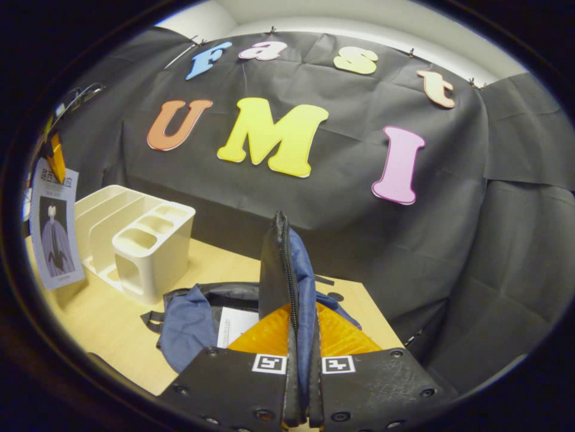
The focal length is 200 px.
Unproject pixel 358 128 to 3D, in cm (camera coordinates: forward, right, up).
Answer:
(63.6, 25.5, 37.6)

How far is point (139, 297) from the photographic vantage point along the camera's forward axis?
0.30m

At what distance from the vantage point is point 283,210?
69.4 cm

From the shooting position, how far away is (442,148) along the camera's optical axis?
578 millimetres

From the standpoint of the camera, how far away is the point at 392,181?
24.54 inches

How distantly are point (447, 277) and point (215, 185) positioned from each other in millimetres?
1061

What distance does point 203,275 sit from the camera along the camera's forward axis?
52.8 centimetres

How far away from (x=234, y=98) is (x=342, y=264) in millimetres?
882

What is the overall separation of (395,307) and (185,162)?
3.678 ft

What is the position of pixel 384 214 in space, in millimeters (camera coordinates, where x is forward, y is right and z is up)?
(645, 346, 13)

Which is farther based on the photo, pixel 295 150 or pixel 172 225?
pixel 295 150

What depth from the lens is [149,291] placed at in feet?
1.00

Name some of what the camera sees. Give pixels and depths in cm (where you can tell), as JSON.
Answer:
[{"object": "table", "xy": [96, 318]}, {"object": "bookshelf", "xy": [132, 240], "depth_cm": 32.5}, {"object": "white book", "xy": [234, 324], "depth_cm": 31.6}, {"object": "blue schoolbag", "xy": [187, 324], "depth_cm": 28.4}]

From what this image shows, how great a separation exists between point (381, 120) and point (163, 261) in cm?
86.0

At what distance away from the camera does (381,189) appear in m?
0.63

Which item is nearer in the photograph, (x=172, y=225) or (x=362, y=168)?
(x=172, y=225)

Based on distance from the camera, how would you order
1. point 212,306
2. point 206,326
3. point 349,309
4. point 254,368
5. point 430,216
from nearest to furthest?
point 254,368, point 206,326, point 212,306, point 349,309, point 430,216

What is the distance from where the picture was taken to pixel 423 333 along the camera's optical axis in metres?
0.60
